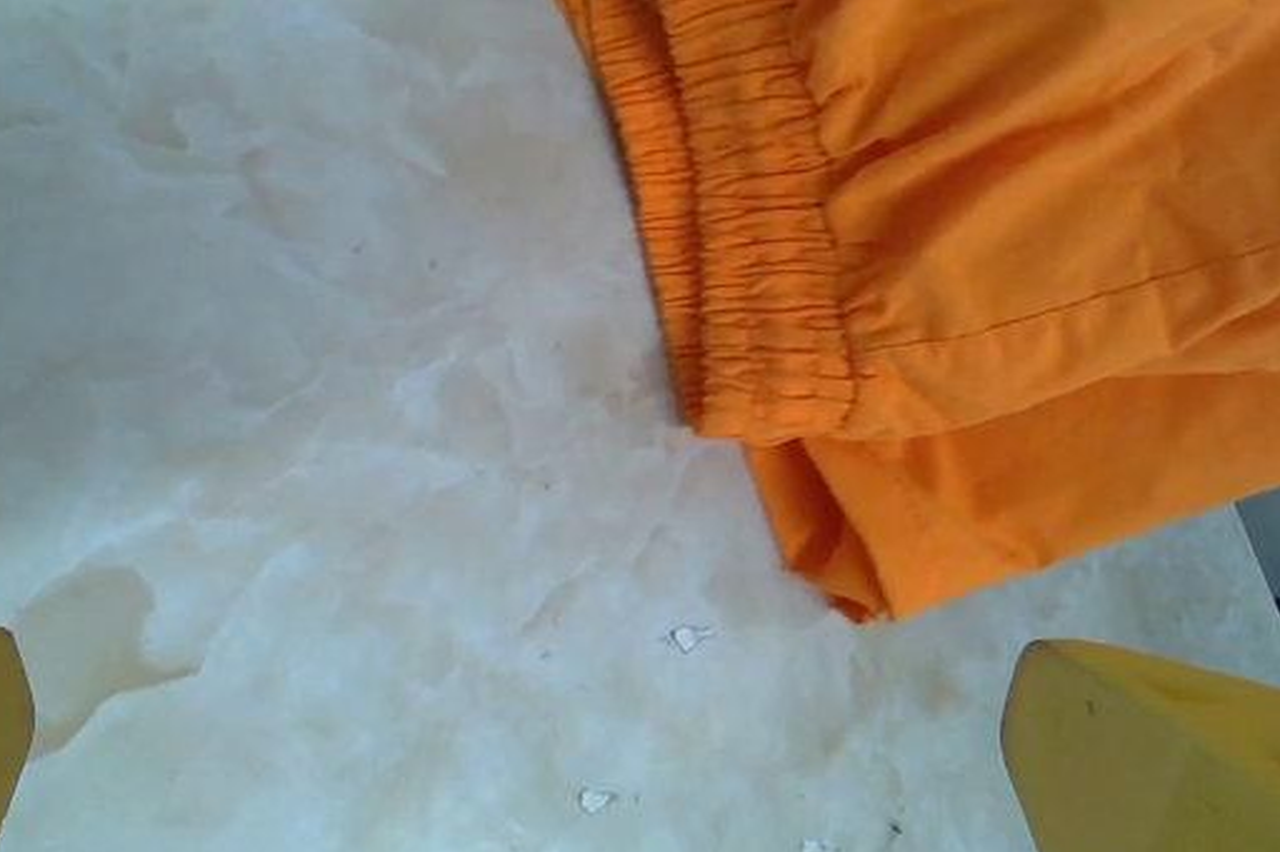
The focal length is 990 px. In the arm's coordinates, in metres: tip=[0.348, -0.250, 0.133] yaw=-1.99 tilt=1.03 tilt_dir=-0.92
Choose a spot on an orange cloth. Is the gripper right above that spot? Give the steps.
Orange cloth: at (943, 3)
Spot straight below the gripper: (119, 705)
Offset right in the picture: about 0.153 m
Offset up in the picture: about 0.172 m
Picture right, in the arm's axes = (cos(yaw), sin(yaw)) = (cos(-1.99), sin(-1.99)) = (-0.407, -0.913)
Picture up, in the arm's axes = (-sin(yaw), cos(yaw)) = (0.913, -0.407)
Move = offset right * picture right + offset up * picture up = 0.153 * (-0.407, -0.913) + 0.172 * (0.913, -0.407) = (0.095, -0.210) m
Goal = tip + move = (0.348, -0.250) + (0.095, -0.210) = (0.443, -0.460) m
Distance to move = sqrt(0.095^2 + (-0.210)^2) = 0.230 m
Lined up (within 0.02 m)? 0.230 >= 0.02, so no
